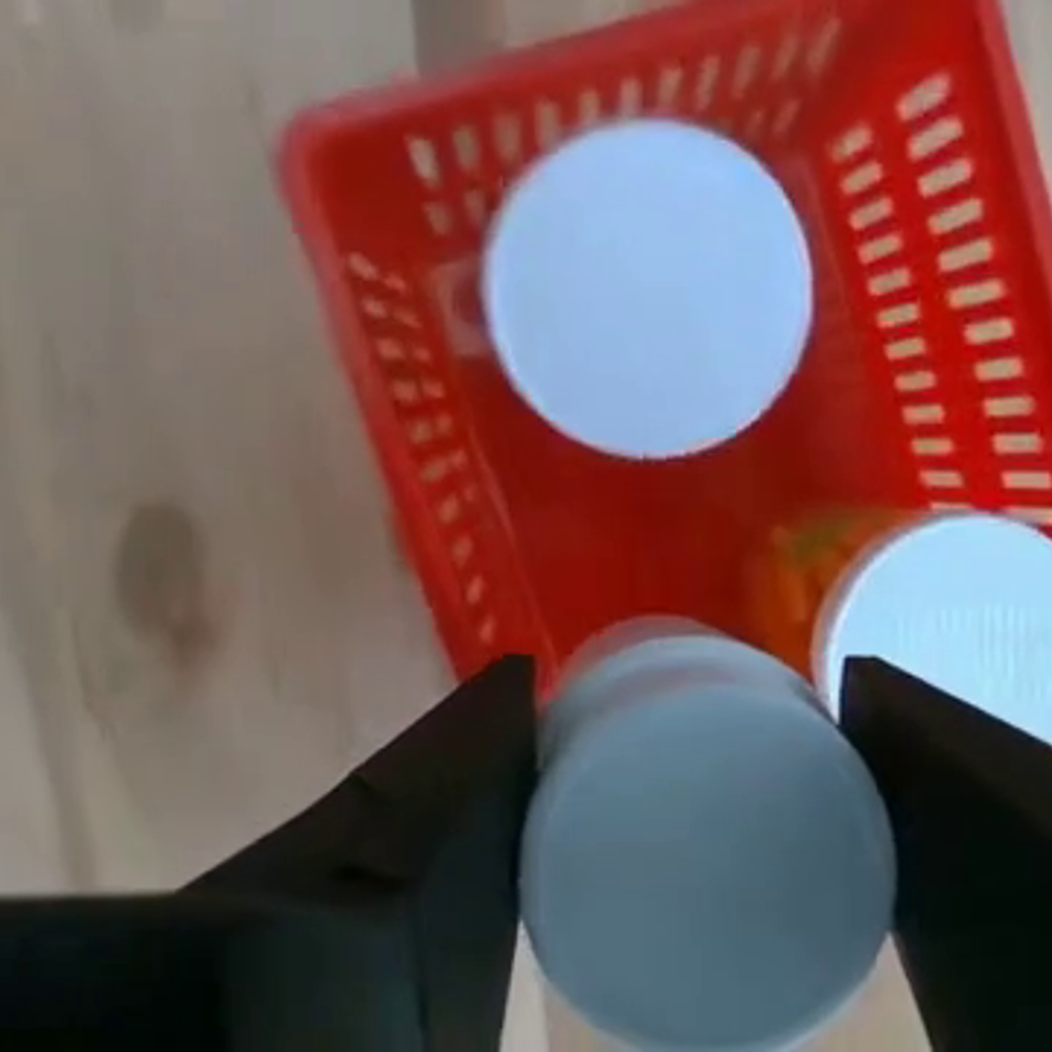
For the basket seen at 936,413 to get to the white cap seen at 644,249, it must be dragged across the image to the left.
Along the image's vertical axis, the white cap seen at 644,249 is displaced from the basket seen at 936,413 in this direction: up.
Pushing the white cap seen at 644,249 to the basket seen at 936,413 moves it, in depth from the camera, farther
